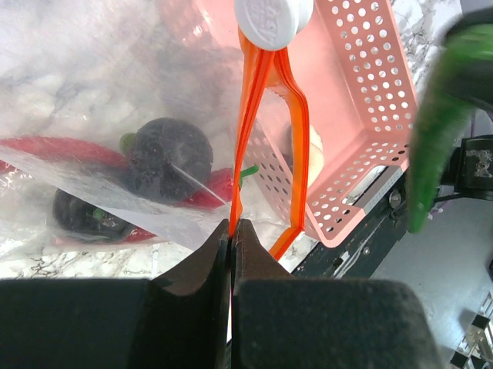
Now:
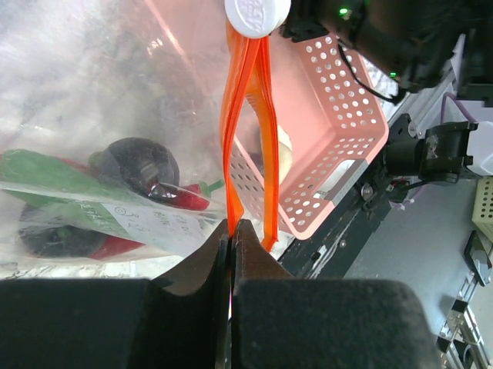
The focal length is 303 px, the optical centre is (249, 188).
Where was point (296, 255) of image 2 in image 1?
[318, 260]
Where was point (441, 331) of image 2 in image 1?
[459, 346]
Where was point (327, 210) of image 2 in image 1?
[358, 218]
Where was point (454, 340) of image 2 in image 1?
[472, 356]
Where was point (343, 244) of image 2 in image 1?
[366, 252]
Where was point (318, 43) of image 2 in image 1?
[358, 41]
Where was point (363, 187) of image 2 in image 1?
[392, 194]
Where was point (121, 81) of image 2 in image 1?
[154, 72]
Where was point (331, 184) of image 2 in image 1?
[361, 190]
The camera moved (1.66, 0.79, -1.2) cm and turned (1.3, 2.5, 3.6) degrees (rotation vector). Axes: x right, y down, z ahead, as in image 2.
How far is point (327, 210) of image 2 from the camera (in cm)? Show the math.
Match in image 1: (358, 218)
Lens distortion: small
With the camera's turn undone = (358, 218) rotated by (-1.3, -2.5, -3.6) degrees = (345, 218)
Parallax in x = 345 - 327 = 18 px
Pixels from centre = 345 - 249 = 96 px
Depth = (focal length × move right - pixels from centre × move ahead) / parallax = (303 × 1.66 - 96 × (-1.2)) / 18 = (502.98 - (-115.2)) / 18 = 618.18 / 18 = 34.3 cm
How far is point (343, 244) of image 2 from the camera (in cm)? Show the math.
Match in image 1: (366, 252)
Lens distortion: small
With the camera's turn undone = (366, 252) rotated by (-1.3, -2.5, -3.6) degrees = (356, 251)
Parallax in x = 356 - 343 = 13 px
Pixels from centre = 356 - 249 = 107 px
Depth = (focal length × move right - pixels from centre × move ahead) / parallax = (303 × 1.66 - 107 × (-1.2)) / 13 = (502.98 - (-128.4)) / 13 = 631.38 / 13 = 48.6 cm
